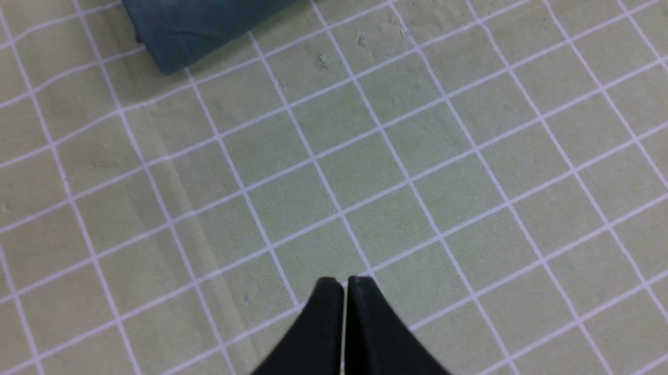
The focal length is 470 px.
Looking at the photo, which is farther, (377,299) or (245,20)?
(245,20)

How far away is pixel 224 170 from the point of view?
0.294 meters

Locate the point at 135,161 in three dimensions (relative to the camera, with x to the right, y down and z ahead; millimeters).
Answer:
(-125, -20, 293)

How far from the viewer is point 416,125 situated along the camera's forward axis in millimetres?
304

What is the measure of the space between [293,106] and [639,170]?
0.734ft

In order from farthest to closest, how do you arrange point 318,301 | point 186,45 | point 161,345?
1. point 186,45
2. point 161,345
3. point 318,301

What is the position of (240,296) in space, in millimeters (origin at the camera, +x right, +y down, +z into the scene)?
(-56, 60, 275)

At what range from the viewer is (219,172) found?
293 mm

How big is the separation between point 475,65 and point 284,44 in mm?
128

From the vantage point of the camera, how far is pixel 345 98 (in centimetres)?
30.7

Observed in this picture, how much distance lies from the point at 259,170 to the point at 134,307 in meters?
0.107

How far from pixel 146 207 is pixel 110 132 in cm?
5.5

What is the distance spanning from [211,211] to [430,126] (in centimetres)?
14.8

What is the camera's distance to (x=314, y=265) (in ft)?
0.919

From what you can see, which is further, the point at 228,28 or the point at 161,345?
the point at 228,28

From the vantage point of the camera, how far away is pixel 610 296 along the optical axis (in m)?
0.280

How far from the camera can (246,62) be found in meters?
0.312

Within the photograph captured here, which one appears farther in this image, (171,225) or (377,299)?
(171,225)

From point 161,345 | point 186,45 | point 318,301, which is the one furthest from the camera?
point 186,45

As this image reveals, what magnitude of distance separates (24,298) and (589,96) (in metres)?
0.370

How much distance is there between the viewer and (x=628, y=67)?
31.8cm

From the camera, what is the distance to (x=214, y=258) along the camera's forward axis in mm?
280

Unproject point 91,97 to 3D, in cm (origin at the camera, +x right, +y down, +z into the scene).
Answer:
(-15.7, -6.2, 30.4)
